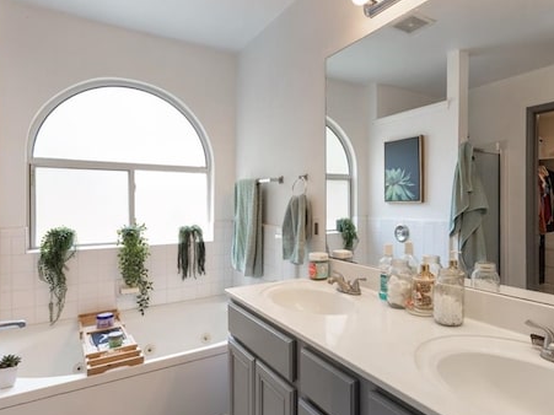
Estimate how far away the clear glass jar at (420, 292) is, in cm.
125.3
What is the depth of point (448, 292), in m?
1.144
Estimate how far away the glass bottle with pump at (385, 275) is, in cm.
152.9
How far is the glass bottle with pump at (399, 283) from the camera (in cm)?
136.1
